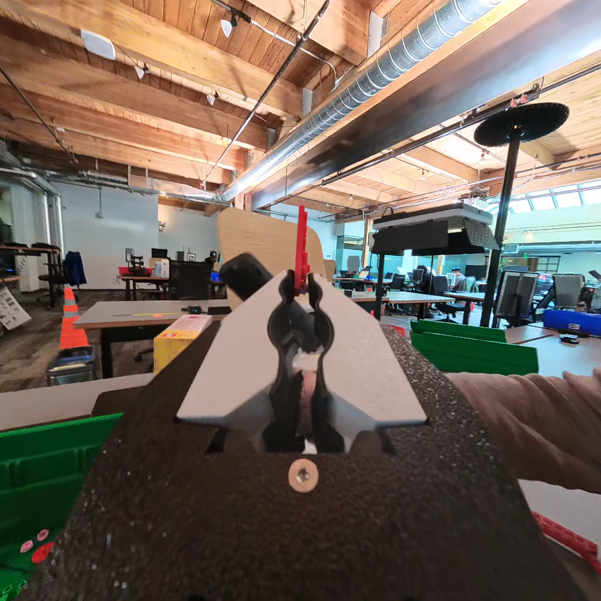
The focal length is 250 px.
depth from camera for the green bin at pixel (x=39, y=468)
0.8 feet.

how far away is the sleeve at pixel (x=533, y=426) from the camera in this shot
0.7 feet or so.

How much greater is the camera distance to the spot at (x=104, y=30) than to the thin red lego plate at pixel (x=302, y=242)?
That's about 7.4 feet.

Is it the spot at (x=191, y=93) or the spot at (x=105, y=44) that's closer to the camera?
Looks like the spot at (x=105, y=44).

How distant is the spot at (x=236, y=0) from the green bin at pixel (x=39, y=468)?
It's about 11.9 feet.

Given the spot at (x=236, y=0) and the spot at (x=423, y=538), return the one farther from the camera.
The spot at (x=236, y=0) is more distant.

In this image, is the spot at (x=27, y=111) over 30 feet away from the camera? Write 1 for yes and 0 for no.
0

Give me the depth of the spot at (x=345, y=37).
About 7.5 feet.

